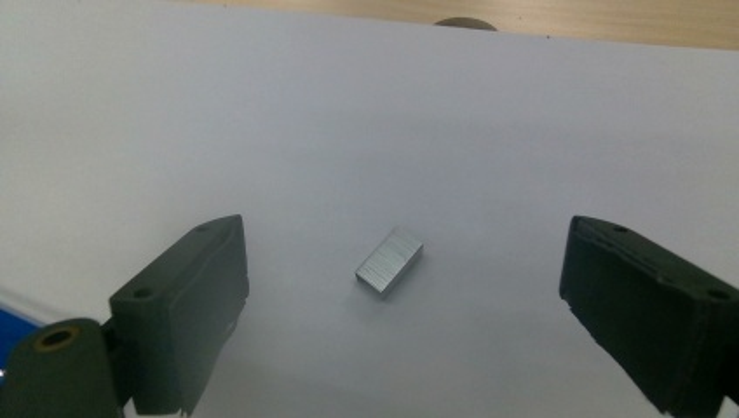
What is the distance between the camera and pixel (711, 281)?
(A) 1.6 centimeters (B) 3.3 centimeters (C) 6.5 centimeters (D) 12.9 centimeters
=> C
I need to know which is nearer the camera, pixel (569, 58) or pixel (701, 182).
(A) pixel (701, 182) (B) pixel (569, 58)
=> A
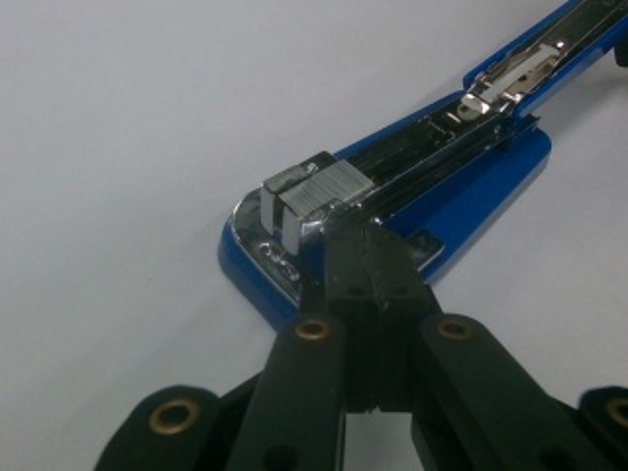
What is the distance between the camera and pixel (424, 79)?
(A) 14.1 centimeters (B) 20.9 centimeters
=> B
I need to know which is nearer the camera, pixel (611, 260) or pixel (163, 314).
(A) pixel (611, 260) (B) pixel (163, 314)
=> B
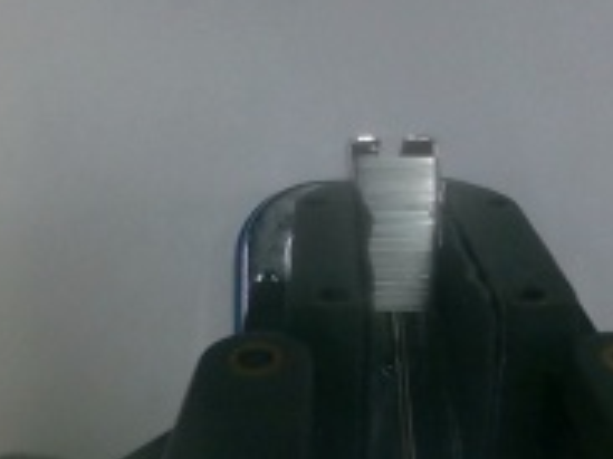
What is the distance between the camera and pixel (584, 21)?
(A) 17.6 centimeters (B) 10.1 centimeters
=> A
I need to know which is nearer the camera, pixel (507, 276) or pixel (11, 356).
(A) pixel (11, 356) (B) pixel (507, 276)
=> B
